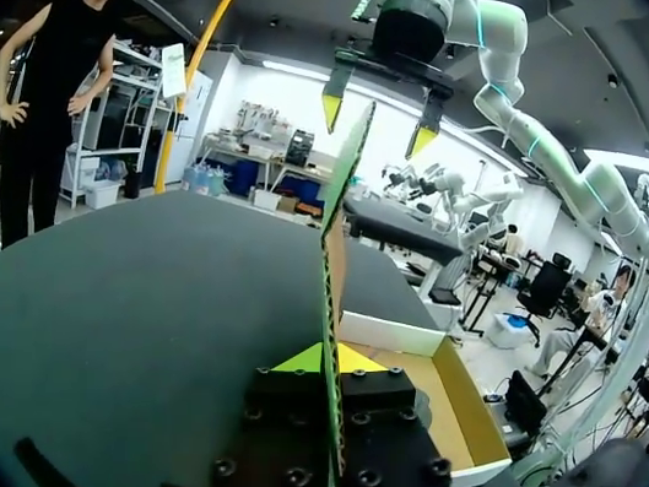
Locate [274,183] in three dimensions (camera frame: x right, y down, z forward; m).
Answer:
(-0.874, -1.046, 4.363)

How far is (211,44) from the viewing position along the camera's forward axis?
11.406 feet

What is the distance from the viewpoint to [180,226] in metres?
0.45

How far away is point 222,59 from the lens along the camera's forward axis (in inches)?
143.44

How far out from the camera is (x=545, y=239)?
447.6cm

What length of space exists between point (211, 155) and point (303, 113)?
1888 mm

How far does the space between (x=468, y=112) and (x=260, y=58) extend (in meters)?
4.11

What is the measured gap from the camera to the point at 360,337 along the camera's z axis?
287mm

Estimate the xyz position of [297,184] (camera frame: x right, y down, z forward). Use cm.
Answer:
(-47.5, -103.6, 446.1)

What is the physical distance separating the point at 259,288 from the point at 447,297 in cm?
181.9

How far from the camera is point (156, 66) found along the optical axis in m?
2.22

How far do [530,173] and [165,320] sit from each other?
6674mm

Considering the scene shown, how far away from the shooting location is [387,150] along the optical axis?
181.75 inches

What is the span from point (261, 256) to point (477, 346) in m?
2.26

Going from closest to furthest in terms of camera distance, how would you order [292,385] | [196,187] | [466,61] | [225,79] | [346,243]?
[292,385] → [346,243] → [466,61] → [196,187] → [225,79]

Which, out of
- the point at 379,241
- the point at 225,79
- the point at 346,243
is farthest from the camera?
the point at 225,79

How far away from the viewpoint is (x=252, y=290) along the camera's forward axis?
0.33m

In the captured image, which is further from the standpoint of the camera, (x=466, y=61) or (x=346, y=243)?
(x=466, y=61)

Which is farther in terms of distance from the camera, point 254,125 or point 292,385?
point 254,125

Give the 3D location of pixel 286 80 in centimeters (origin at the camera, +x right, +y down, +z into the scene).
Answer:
(-75.7, -319.2, 430.8)

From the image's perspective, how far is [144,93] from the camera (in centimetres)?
249.3

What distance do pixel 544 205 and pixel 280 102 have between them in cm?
635.3

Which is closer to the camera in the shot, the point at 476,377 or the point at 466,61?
the point at 476,377
